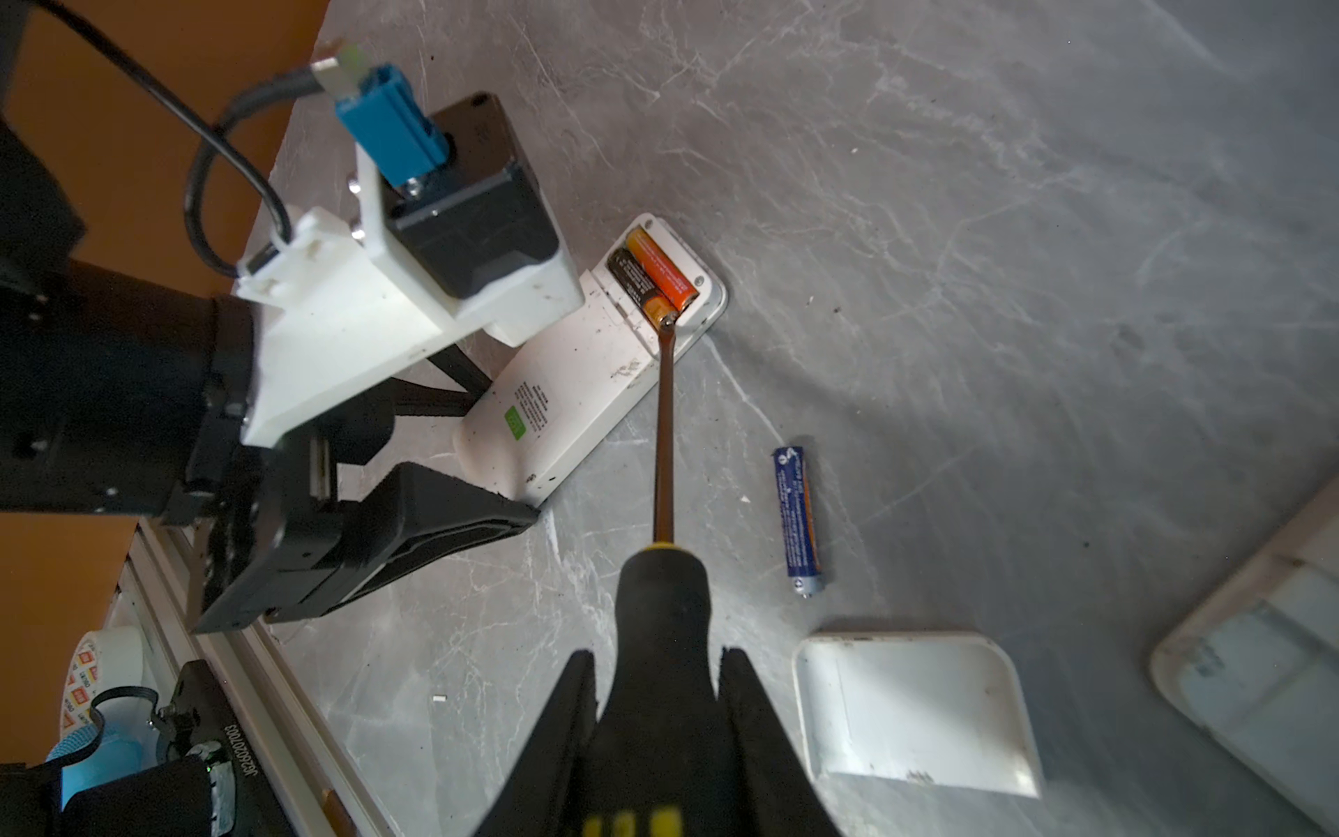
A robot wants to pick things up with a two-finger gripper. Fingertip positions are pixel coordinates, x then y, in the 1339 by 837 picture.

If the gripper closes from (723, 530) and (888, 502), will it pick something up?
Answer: Yes

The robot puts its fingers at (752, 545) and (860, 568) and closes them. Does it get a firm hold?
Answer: Yes

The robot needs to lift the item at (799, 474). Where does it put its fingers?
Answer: [[753, 522], [852, 513]]

